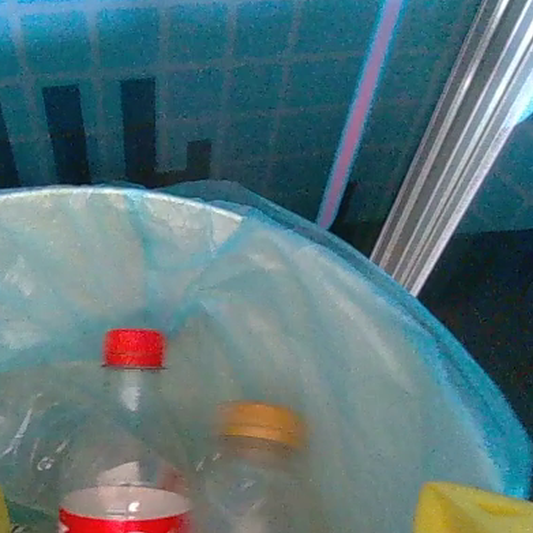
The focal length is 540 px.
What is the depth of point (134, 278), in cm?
24.5
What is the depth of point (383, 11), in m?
0.305
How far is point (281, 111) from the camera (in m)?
0.340
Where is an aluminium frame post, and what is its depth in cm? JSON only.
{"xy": [473, 116], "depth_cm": 34.9}
